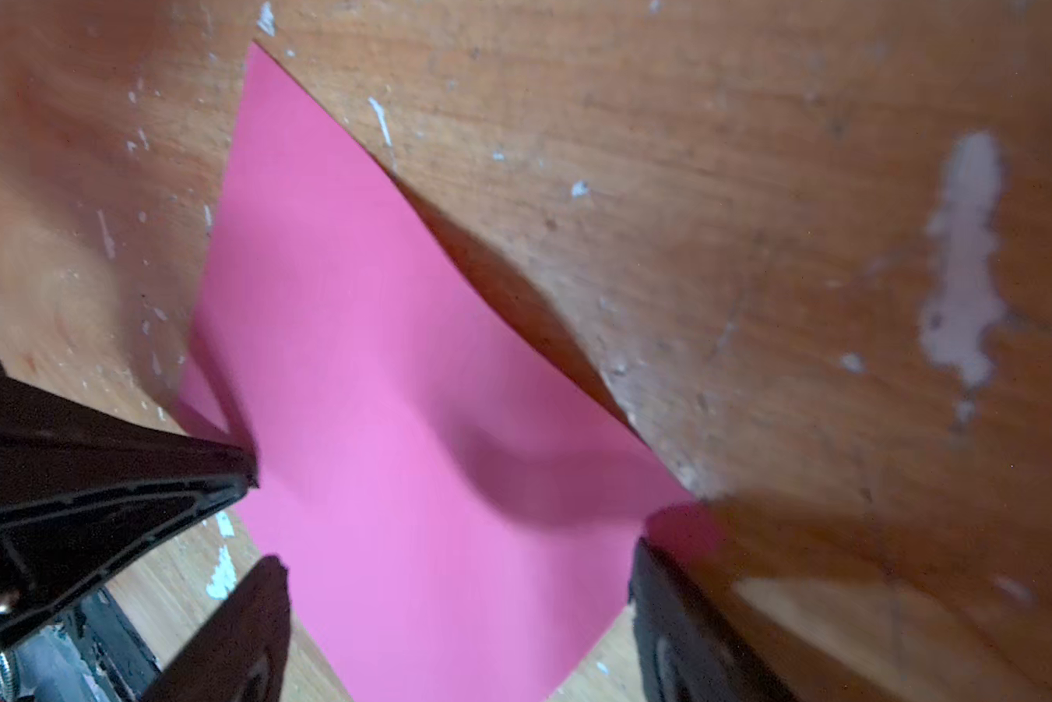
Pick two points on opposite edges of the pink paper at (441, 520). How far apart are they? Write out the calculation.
Real size ≈ 14.6 cm
Edges: (204, 271), (577, 662)
Size in the image = √((577 − 204)² + (662 − 271)²) = 540 px
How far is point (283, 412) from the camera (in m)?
0.16
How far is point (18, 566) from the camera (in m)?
0.15
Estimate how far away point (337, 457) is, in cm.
14.7
